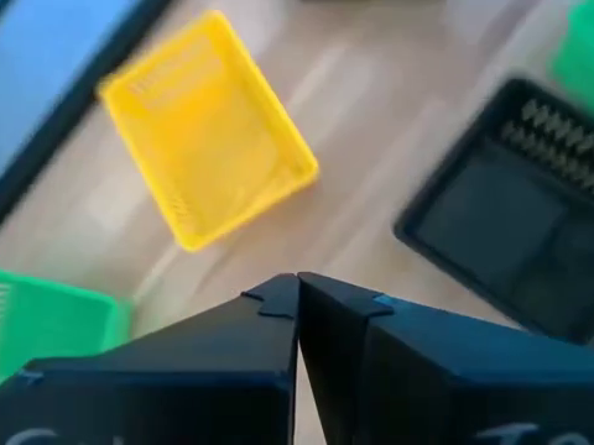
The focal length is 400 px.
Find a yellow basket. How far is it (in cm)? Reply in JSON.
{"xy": [208, 127], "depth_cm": 35.3}
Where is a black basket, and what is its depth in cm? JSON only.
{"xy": [542, 241], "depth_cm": 27.0}
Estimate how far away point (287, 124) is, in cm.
28.8
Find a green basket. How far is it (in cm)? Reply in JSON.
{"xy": [17, 334], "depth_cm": 36.0}
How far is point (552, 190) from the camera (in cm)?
27.2
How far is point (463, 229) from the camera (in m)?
0.280
